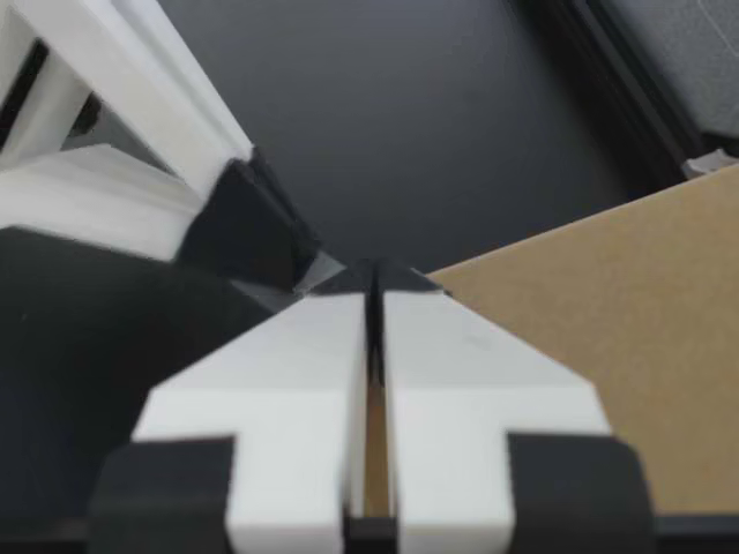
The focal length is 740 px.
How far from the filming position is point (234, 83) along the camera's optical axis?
0.32 metres

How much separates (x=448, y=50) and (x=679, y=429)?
0.687ft

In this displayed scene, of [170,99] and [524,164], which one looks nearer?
[170,99]

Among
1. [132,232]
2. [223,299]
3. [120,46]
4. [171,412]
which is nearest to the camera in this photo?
[171,412]

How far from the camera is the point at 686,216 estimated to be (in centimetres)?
15.9

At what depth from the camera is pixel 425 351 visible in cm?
7.9

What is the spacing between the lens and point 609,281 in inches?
6.19

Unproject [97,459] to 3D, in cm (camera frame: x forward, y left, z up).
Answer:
(25.8, 9.4, -6.0)

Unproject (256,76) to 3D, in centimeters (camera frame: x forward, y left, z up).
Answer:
(32.3, 4.8, 9.3)

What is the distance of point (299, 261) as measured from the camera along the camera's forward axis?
151 millimetres

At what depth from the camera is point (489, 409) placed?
2.53 inches

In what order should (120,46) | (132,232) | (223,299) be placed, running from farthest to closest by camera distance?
(223,299), (132,232), (120,46)

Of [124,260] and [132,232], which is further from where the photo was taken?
[124,260]

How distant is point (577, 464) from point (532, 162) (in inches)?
9.92

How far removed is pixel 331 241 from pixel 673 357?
16.6 centimetres

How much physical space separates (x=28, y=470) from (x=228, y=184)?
0.17 m

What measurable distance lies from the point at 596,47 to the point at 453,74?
61 mm

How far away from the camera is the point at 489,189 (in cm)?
29.5

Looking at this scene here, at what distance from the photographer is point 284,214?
0.14 meters

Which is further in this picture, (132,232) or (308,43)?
(308,43)

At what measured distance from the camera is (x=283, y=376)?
73 millimetres

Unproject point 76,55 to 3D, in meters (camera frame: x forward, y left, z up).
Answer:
(0.116, 0.046, 0.037)
